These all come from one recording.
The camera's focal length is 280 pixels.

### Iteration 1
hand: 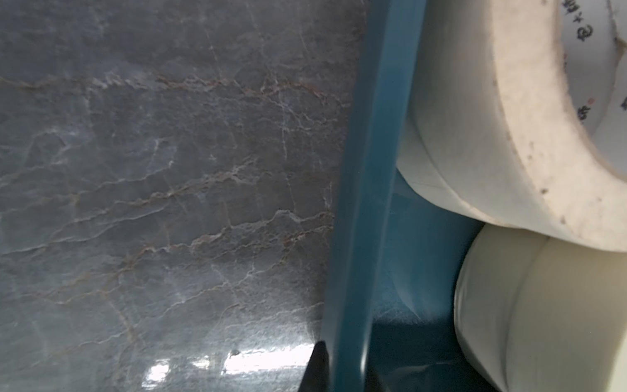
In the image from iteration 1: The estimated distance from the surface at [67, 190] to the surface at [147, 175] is 2.7 cm.

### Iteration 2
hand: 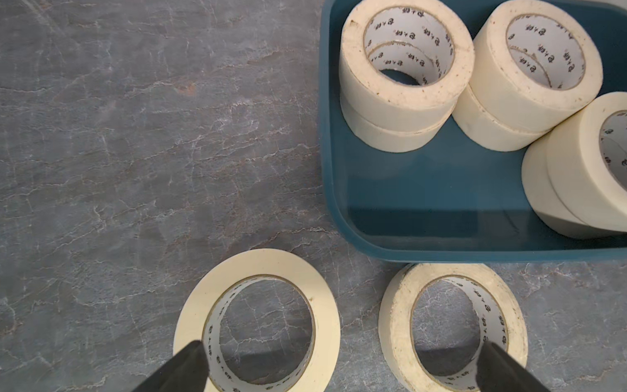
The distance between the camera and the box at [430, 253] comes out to 18.5 cm.
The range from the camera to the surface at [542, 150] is 25.7 cm.
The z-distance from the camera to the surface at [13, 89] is 29.5 cm.
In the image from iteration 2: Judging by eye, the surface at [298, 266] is 21.6 cm from the camera.

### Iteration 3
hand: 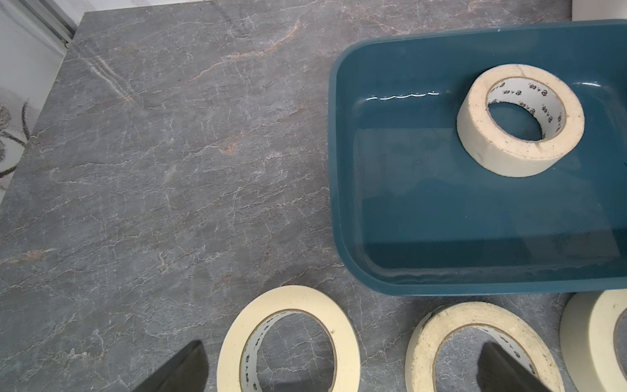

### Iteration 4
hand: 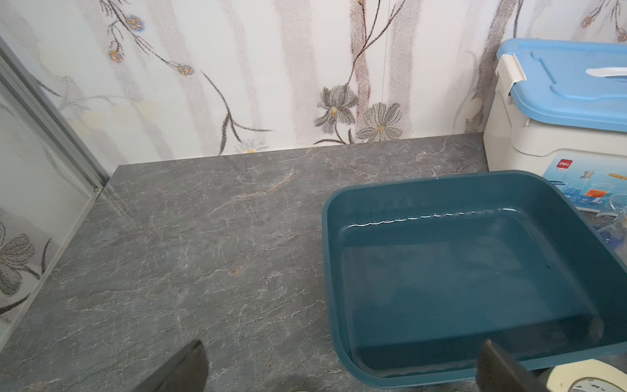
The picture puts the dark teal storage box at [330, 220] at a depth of 39.6 cm.
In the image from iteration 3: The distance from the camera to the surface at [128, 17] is 48.0 cm.
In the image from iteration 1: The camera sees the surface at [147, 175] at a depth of 11.8 cm.
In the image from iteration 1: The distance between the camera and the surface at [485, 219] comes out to 10.2 cm.
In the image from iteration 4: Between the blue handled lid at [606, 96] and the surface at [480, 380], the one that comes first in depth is the surface at [480, 380].
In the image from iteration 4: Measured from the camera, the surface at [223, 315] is 37.7 cm away.
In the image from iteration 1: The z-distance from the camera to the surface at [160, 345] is 12.5 cm.
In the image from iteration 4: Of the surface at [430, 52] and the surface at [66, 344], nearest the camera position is the surface at [66, 344].
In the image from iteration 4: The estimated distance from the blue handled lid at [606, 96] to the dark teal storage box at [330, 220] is 39.7 cm.
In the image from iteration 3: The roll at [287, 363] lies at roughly 25.6 cm from the camera.
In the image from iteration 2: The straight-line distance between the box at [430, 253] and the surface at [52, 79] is 38.3 cm.
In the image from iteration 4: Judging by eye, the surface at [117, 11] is 45.0 cm from the camera.
